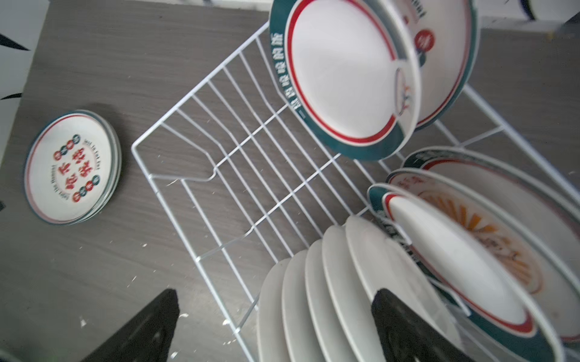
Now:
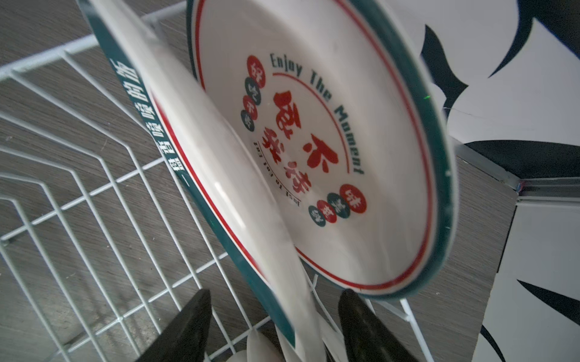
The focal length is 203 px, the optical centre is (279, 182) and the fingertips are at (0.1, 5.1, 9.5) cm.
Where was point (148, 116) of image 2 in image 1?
[281, 71]
